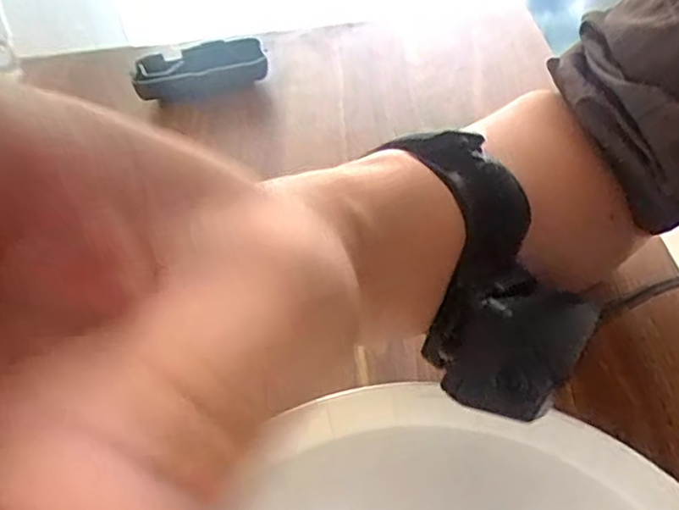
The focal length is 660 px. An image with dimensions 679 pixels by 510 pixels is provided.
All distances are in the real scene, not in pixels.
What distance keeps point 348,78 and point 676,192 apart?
34.5 centimetres

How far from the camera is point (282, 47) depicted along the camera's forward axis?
63.4 centimetres

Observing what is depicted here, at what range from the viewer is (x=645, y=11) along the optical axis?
262 mm

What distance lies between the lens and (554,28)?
4.161ft

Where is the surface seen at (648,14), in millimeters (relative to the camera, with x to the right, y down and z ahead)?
(122, -95, 259)

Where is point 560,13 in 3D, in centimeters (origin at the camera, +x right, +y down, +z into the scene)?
(42.8, -46.7, 126.8)

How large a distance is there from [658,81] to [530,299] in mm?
97

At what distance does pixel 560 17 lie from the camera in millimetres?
1267

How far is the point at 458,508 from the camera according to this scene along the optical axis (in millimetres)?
232

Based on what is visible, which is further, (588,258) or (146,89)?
(146,89)

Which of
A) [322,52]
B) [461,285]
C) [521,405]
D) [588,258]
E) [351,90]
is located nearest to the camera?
[521,405]

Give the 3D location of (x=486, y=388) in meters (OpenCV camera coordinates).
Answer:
(0.043, 0.039, 0.193)

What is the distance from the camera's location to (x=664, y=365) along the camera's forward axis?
313 mm

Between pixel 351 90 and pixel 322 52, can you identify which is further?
pixel 322 52

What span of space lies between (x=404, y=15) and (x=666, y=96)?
0.843m

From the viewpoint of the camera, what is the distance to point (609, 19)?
274mm

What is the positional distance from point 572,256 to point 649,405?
7.8 centimetres

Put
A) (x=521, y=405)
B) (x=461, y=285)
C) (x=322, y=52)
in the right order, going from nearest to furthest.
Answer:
1. (x=521, y=405)
2. (x=461, y=285)
3. (x=322, y=52)

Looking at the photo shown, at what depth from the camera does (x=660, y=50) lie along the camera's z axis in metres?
0.246

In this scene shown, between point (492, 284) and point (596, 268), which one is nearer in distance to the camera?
point (492, 284)

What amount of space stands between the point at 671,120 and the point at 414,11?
89.5cm

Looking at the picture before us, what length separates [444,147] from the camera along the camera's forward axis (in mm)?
214

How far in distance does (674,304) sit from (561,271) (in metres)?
0.088
